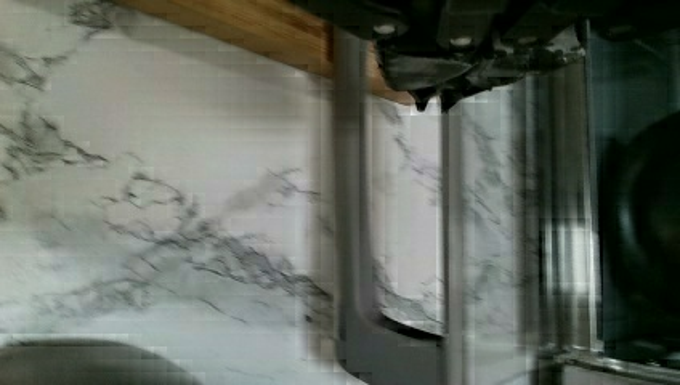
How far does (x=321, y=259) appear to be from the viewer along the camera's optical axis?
10.53 inches

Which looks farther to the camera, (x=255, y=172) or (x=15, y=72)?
(x=255, y=172)

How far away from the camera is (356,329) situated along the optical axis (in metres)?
0.226

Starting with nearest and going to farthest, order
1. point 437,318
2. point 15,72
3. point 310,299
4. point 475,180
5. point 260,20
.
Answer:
point 15,72 → point 260,20 → point 310,299 → point 437,318 → point 475,180

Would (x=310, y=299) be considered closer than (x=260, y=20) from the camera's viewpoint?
No

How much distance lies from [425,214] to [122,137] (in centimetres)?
18.5

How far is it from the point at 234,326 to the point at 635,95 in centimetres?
38.5

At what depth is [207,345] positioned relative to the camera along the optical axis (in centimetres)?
22.8

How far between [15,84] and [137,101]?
0.045 m

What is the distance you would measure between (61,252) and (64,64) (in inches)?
3.01

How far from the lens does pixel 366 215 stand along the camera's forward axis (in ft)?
0.790

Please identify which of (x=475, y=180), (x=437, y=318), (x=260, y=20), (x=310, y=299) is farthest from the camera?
(x=475, y=180)

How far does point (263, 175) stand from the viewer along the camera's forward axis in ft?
0.827

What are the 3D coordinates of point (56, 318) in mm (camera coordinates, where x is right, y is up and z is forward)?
(-114, -51, 195)

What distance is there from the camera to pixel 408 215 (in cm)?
31.0

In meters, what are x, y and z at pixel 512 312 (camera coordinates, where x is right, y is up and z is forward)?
(0.117, -0.088, 0.352)

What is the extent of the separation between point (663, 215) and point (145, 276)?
32.3 cm

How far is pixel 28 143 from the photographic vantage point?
0.636ft

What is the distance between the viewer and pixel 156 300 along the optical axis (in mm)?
217

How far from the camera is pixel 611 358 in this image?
31.3 cm

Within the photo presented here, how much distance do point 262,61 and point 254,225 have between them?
0.279ft

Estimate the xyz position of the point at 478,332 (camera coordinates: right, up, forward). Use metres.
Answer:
(0.089, -0.098, 0.335)

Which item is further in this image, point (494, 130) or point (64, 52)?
point (494, 130)
